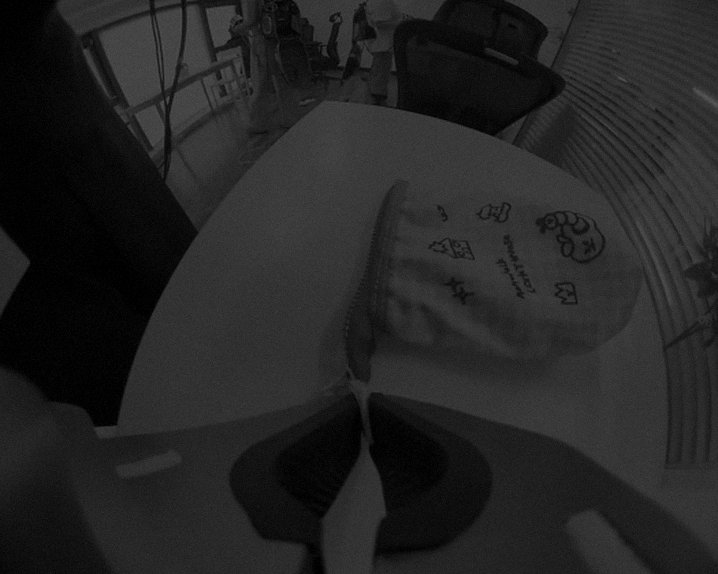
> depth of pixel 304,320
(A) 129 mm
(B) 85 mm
(A)
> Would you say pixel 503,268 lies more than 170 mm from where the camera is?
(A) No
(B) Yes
(A)
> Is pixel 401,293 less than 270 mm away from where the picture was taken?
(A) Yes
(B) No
(A)
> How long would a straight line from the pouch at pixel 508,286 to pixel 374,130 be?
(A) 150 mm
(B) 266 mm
(B)
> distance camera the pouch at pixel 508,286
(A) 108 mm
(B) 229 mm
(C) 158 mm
(A)
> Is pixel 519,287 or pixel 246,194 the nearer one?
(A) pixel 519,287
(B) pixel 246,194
(A)
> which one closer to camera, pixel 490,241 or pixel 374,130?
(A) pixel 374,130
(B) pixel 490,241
(B)
